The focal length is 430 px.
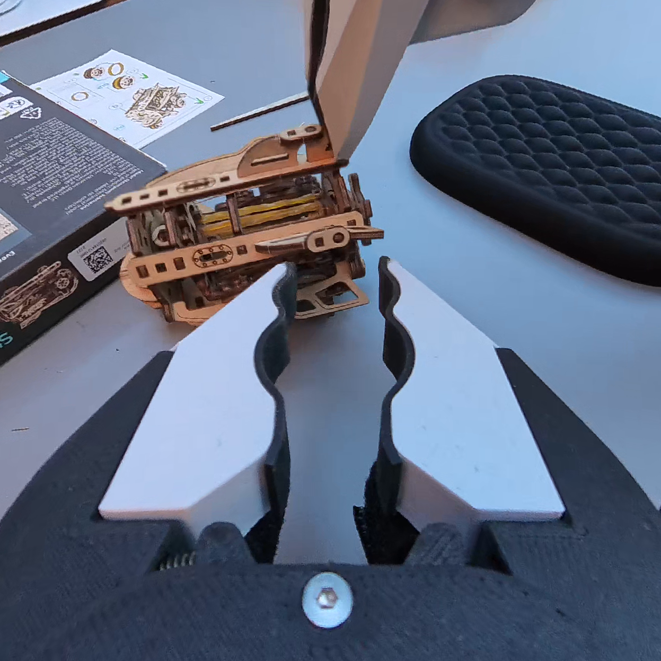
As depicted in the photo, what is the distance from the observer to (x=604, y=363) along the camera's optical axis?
0.607 ft

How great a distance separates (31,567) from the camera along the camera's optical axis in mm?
61

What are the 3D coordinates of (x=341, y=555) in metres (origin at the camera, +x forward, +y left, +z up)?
(0.153, -0.004, -0.077)

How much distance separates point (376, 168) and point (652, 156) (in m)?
0.156

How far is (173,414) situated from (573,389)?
16.5 centimetres

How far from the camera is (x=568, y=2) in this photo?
0.382m

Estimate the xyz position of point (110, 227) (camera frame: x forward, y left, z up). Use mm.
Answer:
(204, 105, 51)

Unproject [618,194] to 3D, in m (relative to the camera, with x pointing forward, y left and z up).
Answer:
(0.213, -0.150, 0.072)

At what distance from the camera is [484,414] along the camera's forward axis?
79 millimetres

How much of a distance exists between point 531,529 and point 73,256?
0.686 ft

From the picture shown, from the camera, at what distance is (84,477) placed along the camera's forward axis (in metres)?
0.071

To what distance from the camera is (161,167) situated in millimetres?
211

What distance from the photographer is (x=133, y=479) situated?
7.1 centimetres

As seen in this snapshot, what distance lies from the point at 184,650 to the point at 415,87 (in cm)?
35.4

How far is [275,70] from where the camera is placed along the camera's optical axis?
33.7 cm

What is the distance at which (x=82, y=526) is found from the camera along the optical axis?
2.55 inches
